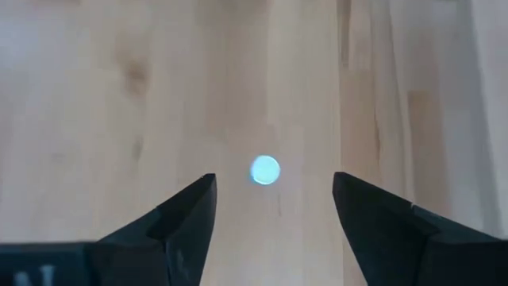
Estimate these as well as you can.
The real-world width of the white cap is close to 2.9 centimetres.
The range from the camera to the white cap is 23.9 centimetres.
